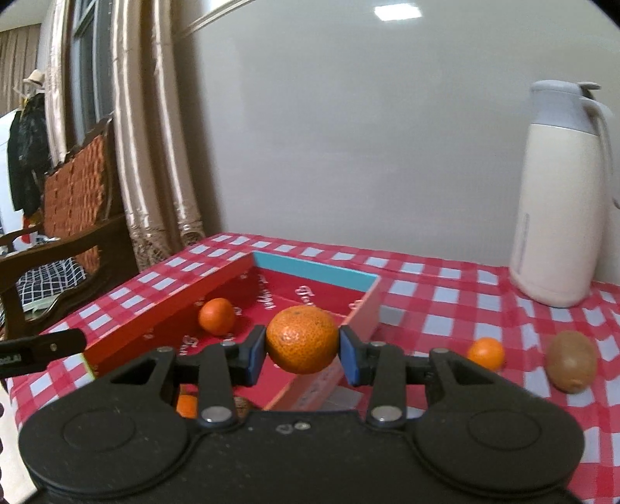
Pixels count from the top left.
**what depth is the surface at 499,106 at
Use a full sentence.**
The surface at 499,106 is at a depth of 29 cm.

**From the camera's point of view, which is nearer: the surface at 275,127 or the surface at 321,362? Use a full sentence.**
Comparing how far the surface at 275,127 and the surface at 321,362 are from the camera, the nearer is the surface at 321,362.

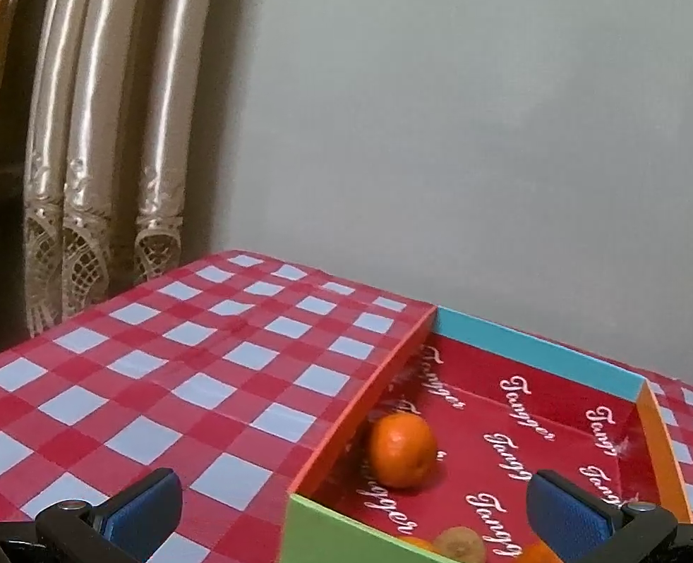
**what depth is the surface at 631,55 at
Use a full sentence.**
The surface at 631,55 is at a depth of 46 cm.

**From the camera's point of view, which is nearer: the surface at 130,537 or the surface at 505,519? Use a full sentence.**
Comparing how far the surface at 130,537 and the surface at 505,519 are from the camera, the nearer is the surface at 130,537.

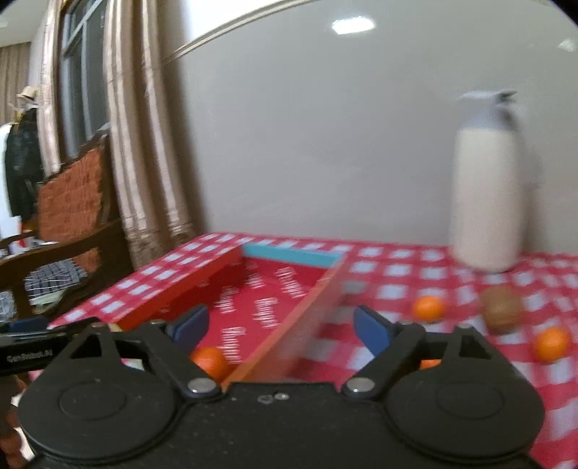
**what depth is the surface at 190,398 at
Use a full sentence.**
The surface at 190,398 is at a depth of 5 cm.

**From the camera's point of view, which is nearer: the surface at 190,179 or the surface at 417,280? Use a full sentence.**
Comparing how far the surface at 190,179 and the surface at 417,280 are from the camera, the nearer is the surface at 417,280.

